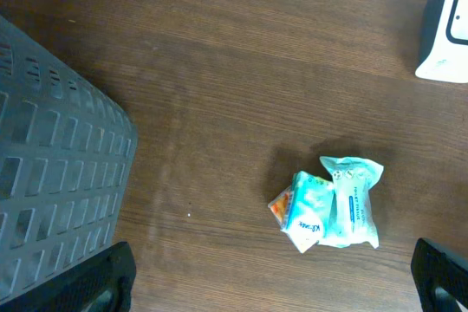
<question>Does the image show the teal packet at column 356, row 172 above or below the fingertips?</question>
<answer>Above</answer>
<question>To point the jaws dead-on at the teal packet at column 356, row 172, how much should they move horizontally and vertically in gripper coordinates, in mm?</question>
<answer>Right by 102 mm, then down by 102 mm</answer>
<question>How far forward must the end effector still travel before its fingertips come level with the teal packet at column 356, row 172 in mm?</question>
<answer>238 mm</answer>
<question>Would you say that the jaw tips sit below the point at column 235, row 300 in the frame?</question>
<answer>No</answer>
